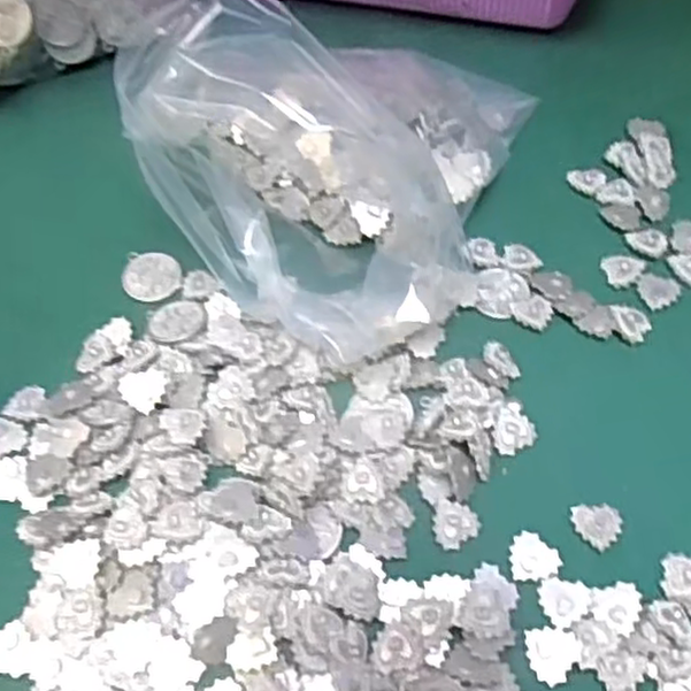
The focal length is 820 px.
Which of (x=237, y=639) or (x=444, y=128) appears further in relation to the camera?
(x=444, y=128)

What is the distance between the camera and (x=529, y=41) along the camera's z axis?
50.8 cm

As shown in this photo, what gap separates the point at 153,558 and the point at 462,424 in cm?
14.0

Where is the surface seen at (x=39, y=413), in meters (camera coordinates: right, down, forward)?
(-0.140, 0.031, 0.374)

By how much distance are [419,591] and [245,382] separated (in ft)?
0.39

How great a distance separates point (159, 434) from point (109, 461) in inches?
1.00

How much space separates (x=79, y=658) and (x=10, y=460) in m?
0.10

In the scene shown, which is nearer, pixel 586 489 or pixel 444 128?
pixel 586 489

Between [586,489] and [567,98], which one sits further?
[567,98]

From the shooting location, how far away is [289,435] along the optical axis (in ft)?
1.17

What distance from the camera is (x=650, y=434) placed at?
0.36m

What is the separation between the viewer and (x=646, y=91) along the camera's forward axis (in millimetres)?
482

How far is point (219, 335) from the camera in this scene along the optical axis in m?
0.39

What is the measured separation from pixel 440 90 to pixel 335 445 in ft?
0.70

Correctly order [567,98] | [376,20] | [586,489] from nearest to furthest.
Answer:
[586,489]
[567,98]
[376,20]

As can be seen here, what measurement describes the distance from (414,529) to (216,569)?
0.08 m

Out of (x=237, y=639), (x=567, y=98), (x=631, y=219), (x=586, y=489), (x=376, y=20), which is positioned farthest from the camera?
(x=376, y=20)

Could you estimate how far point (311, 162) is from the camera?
1.421 ft

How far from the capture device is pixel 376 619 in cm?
31.9

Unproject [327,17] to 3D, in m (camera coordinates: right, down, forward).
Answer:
(-0.012, -0.210, 0.531)

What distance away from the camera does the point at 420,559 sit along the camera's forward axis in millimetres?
335

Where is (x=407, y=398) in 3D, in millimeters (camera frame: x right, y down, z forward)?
(28, 24, 374)

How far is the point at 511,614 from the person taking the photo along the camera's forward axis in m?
0.32
